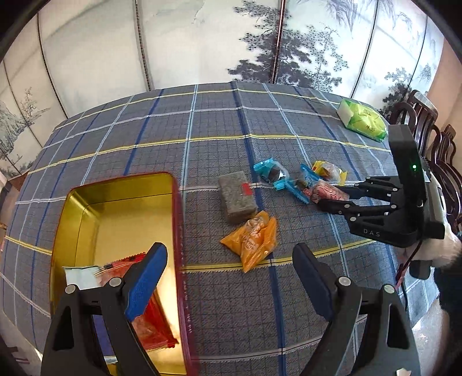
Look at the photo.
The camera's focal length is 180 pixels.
> Say someone nudges the red snack packet at (x=151, y=326) straight toward the middle of the picture. Would it slide left or right?
Right.
> In the camera view, does sliding the red snack packet at (x=151, y=326) toward the green packet at (x=358, y=118) mean moving it left or right?
Right.
> Reading the picture downward from its upper edge, which comes last, the red snack packet at (x=151, y=326) or the green packet at (x=358, y=118)?
The red snack packet.
